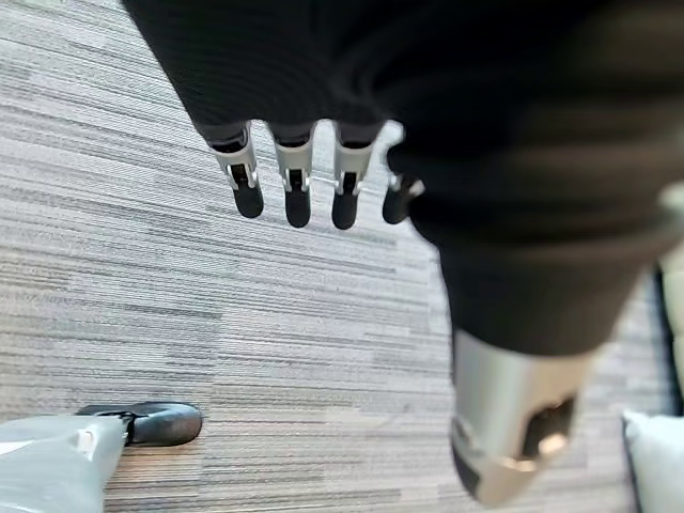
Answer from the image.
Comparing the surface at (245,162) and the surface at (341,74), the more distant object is the surface at (245,162).
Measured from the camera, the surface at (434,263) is 75.4 centimetres away.
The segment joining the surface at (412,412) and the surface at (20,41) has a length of 96.2 centimetres.
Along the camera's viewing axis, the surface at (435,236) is 6.0 centimetres out.
